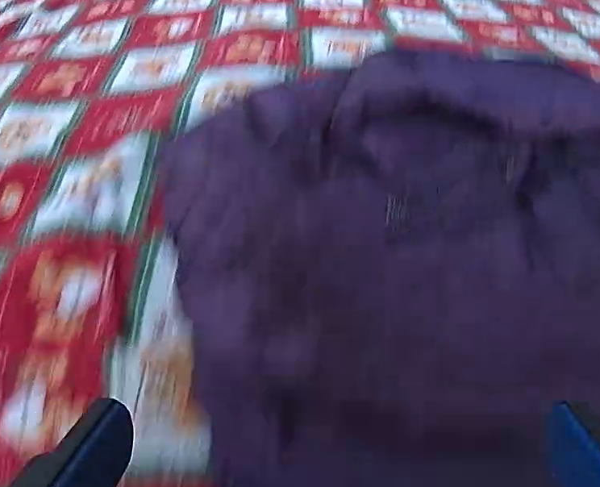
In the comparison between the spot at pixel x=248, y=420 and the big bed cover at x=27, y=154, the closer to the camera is the spot at pixel x=248, y=420.
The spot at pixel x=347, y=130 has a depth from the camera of 29 cm.
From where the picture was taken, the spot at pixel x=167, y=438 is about 20 cm away.
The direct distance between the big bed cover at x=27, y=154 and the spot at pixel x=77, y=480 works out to 34 cm.
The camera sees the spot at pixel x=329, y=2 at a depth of 55 cm.
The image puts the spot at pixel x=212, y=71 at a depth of 41 cm.
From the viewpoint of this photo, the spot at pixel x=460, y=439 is 17 cm away.
